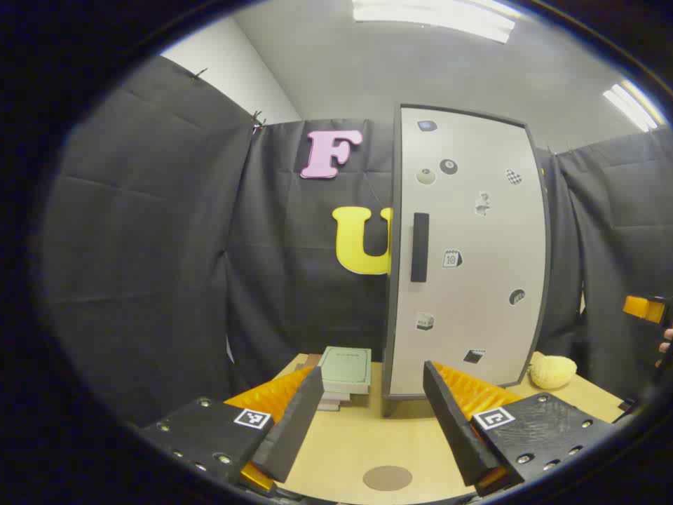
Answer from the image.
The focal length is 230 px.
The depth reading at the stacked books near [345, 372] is 24 in.
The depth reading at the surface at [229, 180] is 39 in.
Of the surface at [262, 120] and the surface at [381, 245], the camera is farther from the surface at [262, 120].
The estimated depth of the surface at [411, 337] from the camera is 16 in.
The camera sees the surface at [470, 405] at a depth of 3 in.
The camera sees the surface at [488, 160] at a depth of 15 in.
